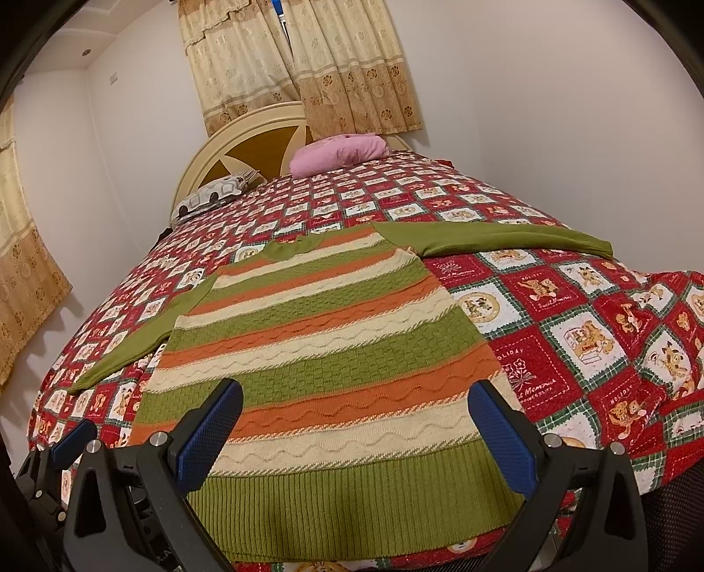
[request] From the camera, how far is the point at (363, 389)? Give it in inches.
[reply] 9.2 inches
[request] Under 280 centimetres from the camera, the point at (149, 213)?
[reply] yep
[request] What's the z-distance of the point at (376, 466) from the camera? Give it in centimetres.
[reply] 17.7 centimetres
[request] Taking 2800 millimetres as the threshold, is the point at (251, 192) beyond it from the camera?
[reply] nope
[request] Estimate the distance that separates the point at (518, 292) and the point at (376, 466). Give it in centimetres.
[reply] 24.9 centimetres
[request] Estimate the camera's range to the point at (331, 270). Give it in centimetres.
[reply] 41.6 centimetres
